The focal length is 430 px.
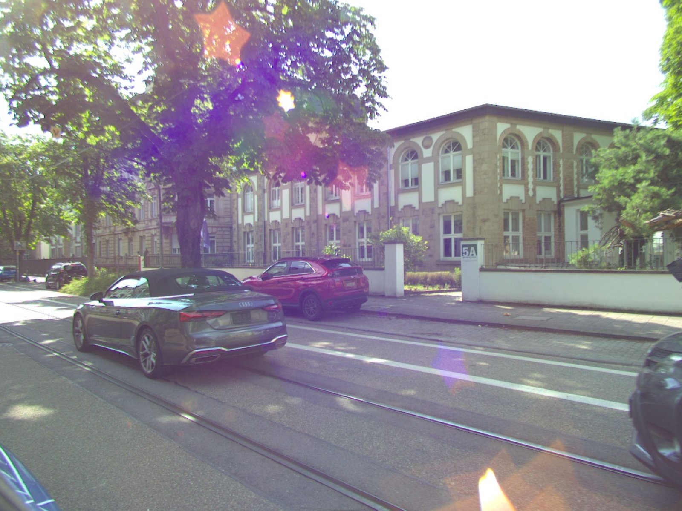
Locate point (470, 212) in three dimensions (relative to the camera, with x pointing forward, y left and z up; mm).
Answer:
(19554, -6006, 1916)

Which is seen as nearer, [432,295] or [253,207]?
[432,295]

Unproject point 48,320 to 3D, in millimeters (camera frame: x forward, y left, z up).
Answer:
(11949, 8098, -1741)

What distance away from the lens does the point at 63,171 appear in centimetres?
2511

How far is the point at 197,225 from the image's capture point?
1662 centimetres

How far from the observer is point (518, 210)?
65.4 feet

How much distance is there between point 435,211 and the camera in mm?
20798

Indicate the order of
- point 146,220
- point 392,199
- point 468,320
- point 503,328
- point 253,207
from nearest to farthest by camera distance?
point 503,328, point 468,320, point 392,199, point 253,207, point 146,220

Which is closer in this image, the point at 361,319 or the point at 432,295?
the point at 361,319

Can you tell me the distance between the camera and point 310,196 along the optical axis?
87.5 feet

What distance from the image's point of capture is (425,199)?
2116 cm

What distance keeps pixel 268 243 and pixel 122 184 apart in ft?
32.1

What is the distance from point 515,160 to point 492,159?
1.95 meters

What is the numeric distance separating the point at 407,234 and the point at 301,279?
5.93 metres

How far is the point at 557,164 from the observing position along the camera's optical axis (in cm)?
2047

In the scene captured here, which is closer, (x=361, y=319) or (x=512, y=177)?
(x=361, y=319)

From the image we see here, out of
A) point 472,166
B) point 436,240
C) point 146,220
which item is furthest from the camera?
point 146,220

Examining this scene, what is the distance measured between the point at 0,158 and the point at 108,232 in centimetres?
1811

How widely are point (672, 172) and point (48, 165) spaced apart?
29749mm

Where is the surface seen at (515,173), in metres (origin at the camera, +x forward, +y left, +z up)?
(20.20, -8.39, 3.82)

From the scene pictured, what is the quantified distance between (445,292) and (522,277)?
14.3 feet

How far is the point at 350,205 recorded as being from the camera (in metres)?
24.6

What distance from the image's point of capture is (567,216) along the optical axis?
20290 millimetres
